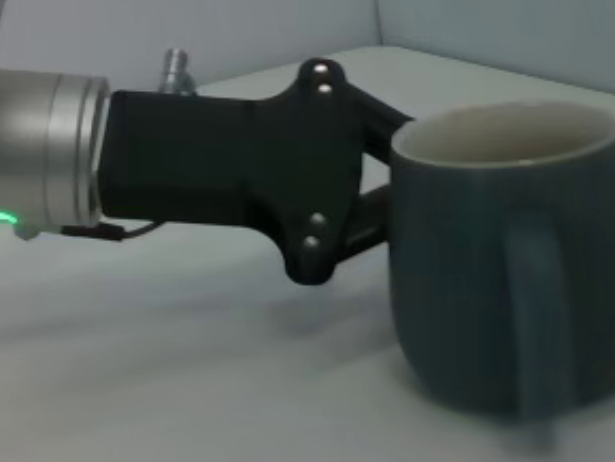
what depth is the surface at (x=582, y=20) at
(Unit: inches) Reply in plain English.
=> About 30.9 in.
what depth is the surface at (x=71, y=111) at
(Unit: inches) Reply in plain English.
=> About 18.2 in.
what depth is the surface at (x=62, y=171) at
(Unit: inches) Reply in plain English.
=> About 18.1 in.
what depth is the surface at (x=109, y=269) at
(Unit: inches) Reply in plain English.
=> About 24.1 in.
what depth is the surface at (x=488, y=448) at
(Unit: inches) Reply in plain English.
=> About 16.3 in.
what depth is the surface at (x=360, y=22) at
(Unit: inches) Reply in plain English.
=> About 39.7 in.
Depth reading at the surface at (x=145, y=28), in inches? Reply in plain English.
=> I'd estimate 36.7 in.
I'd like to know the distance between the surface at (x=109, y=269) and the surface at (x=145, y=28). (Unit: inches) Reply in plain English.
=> Around 14.2 in, point to point.
